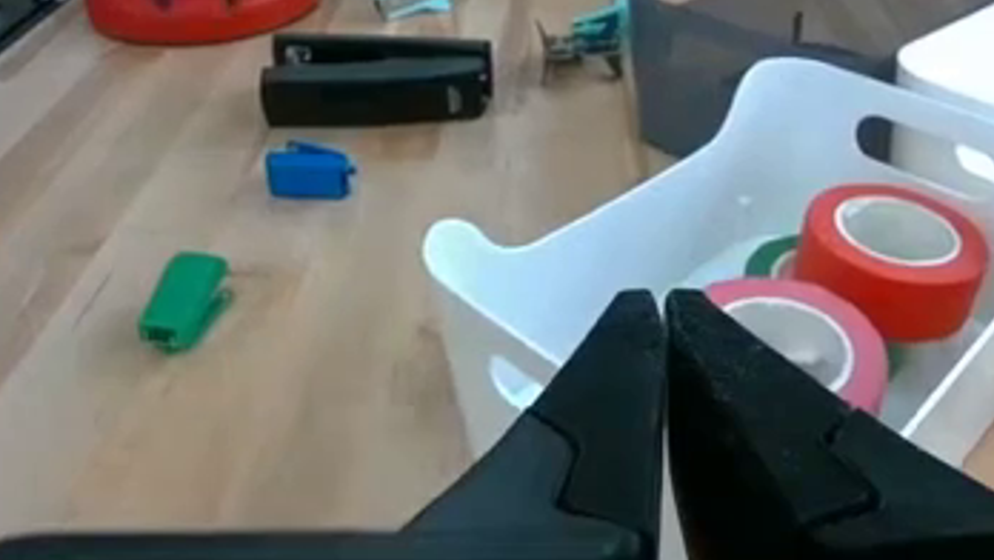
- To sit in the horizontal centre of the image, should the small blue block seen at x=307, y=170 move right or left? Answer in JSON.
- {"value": "right"}
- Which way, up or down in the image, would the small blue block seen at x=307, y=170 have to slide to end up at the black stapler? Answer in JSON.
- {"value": "up"}
